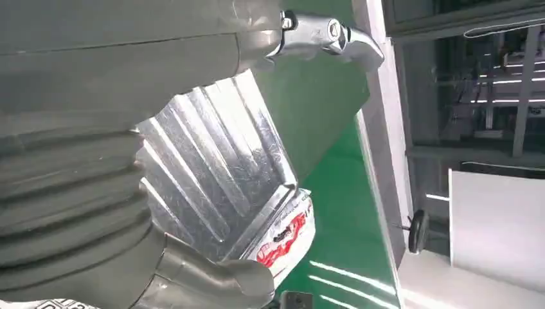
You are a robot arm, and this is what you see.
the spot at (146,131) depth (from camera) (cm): 23.8
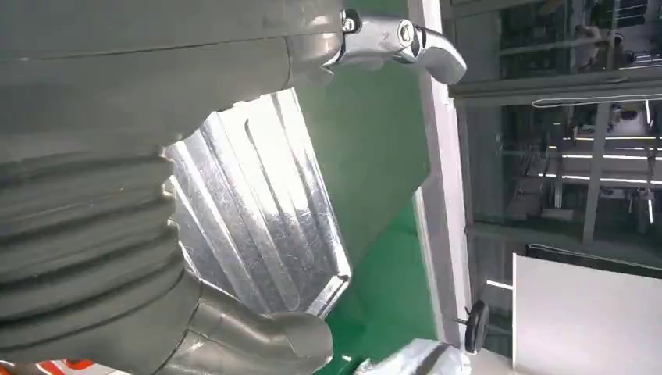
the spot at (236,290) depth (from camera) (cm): 29.2
